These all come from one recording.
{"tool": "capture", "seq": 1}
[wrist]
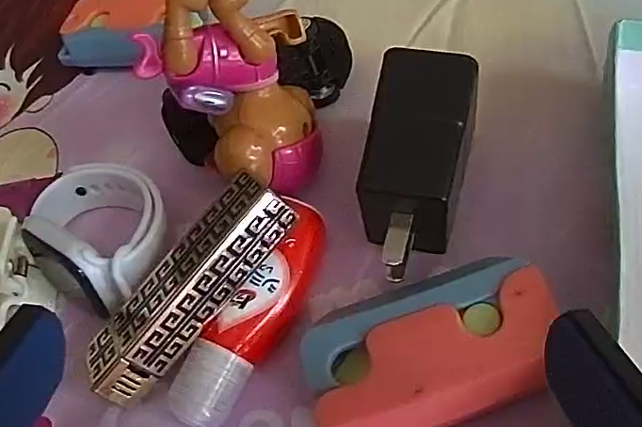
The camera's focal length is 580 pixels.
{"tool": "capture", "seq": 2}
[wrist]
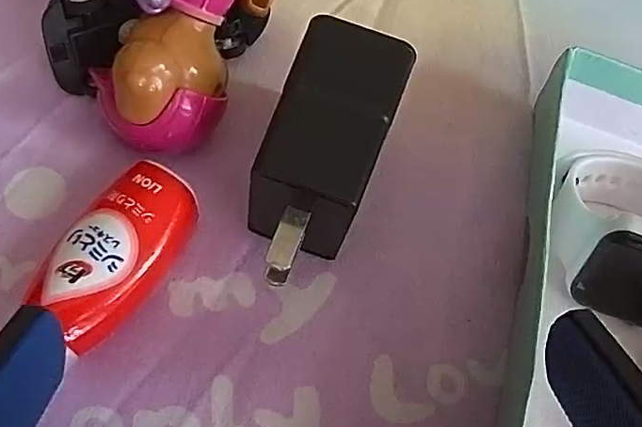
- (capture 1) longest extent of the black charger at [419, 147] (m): 0.07
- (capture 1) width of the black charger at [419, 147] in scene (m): 0.03
